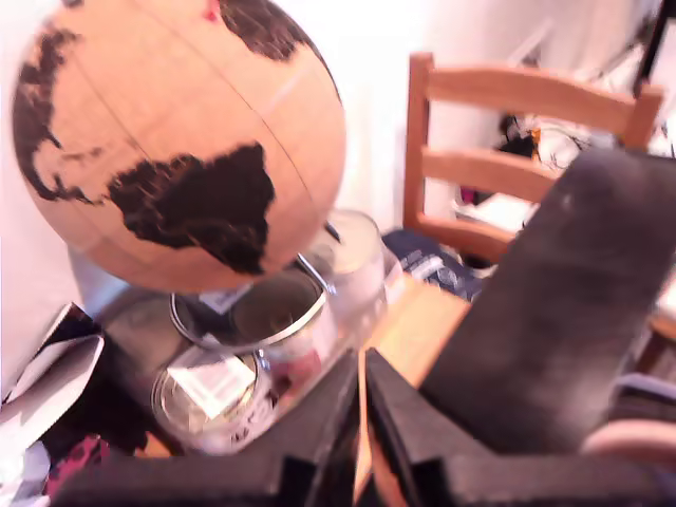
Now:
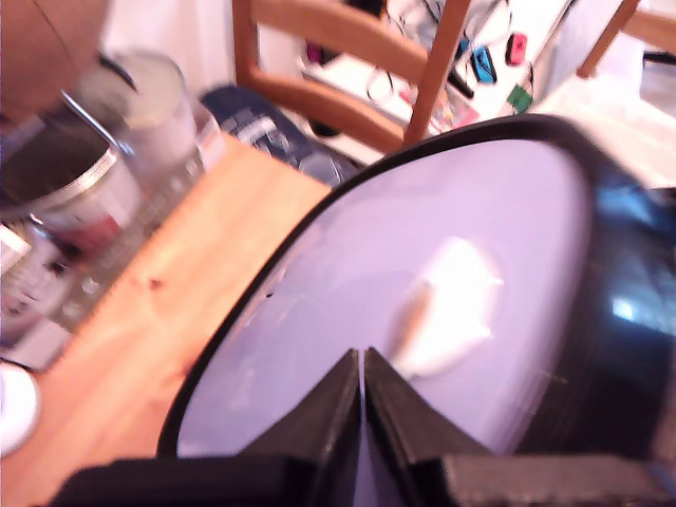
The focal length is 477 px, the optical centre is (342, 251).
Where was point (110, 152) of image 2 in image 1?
[322, 294]
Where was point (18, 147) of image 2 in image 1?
[248, 291]
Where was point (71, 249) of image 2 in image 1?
[284, 380]
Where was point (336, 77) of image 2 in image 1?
[489, 215]
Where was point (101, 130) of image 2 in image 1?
[317, 276]
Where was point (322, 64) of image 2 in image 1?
[476, 205]
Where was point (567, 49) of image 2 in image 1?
out of view
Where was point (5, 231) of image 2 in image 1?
[239, 364]
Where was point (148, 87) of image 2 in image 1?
[349, 238]
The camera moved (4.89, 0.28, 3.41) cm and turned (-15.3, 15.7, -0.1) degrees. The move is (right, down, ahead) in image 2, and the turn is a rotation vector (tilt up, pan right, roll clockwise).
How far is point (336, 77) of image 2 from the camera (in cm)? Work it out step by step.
Same point in image 1: (489, 215)
Lens distortion: small
Corrected for the turn = (489, 215) rotated by (15.3, -15.7, 0.1) degrees = (358, 85)
Parallax in x = 358 - 336 = 22 px
Pixels from centre = 358 - 342 = 16 px
Depth = (focal length * move right - pixels from centre * move ahead) / parallax = (477 * 4.89 - 16 * 3.41) / 22 = (2332.53 - 54.56) / 22 = 2277.97 / 22 = 103.5 cm
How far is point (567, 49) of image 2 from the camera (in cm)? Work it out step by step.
Same point in image 1: out of view, so can't triangulate
Depth ≈ 141.8 cm
